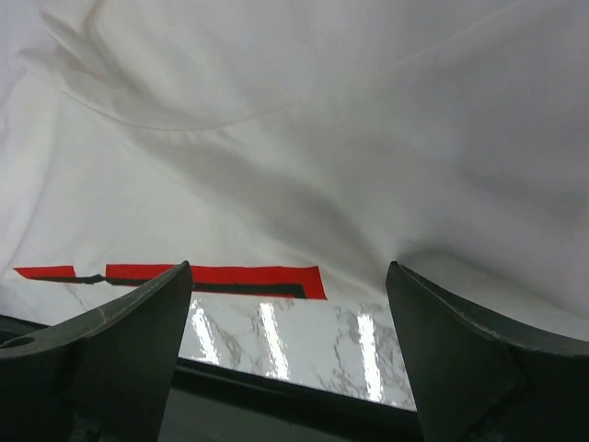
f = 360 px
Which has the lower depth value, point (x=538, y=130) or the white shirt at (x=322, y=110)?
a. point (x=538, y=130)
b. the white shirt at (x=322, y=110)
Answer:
a.
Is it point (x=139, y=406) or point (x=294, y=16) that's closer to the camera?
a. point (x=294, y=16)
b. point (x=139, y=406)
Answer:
b.
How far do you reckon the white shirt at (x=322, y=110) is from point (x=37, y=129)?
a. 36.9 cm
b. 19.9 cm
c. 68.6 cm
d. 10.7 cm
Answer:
b.
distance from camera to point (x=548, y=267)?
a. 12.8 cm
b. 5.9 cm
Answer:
a.
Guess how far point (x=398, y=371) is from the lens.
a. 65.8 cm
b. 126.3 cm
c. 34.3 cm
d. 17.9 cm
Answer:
d.
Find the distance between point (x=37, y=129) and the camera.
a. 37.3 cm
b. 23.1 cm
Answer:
b.
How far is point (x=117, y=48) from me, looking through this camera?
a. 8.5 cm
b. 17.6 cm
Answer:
b.
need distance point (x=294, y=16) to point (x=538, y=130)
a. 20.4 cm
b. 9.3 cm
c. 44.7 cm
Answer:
b.
